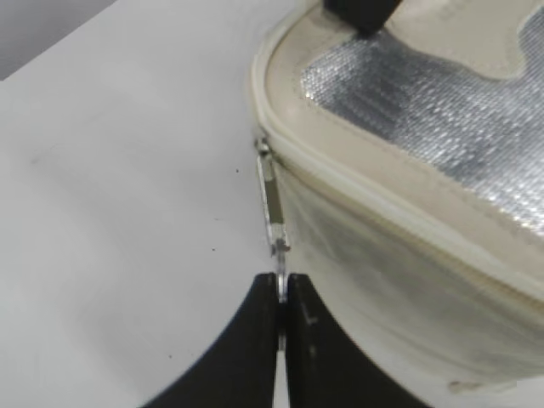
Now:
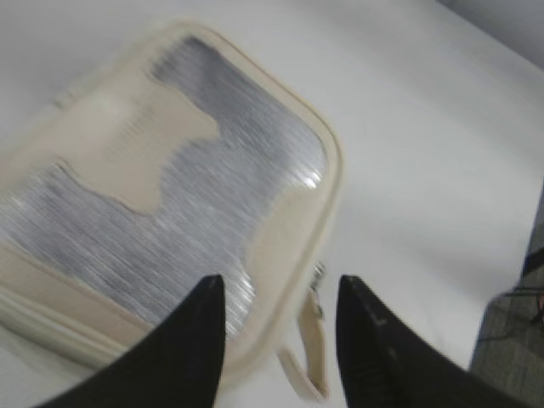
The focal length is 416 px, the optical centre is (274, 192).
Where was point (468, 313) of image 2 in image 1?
out of view
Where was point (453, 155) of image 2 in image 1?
out of view
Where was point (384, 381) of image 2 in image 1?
on the gripper
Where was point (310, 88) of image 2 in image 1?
out of view
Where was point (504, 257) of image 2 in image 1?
out of view
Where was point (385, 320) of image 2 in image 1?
on the gripper
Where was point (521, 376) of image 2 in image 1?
out of view
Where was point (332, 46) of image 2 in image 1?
out of view
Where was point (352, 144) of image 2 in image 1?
out of view
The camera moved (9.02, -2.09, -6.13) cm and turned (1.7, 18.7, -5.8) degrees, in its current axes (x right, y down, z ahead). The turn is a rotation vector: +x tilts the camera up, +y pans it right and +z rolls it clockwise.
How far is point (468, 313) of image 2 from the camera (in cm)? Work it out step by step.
Same point in image 1: out of view, so can't triangulate
Estimated depth ≈ 35.9 cm
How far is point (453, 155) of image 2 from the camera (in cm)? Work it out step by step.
Same point in image 1: out of view, so can't triangulate
Estimated depth ≈ 43.5 cm
